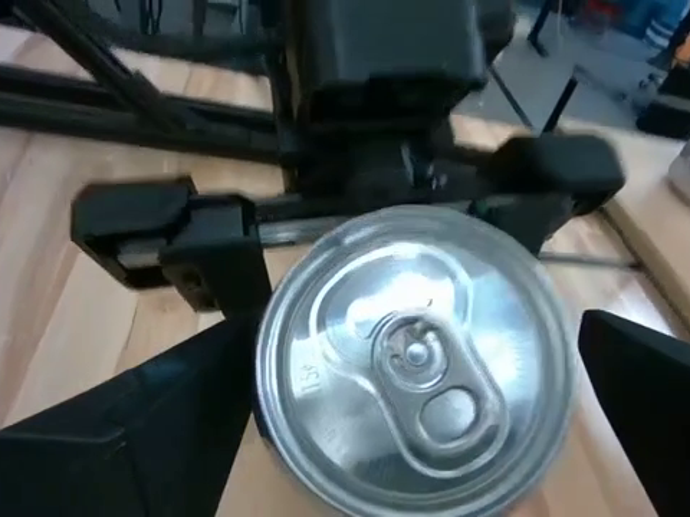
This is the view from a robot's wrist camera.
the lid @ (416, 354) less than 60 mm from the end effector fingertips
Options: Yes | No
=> Yes
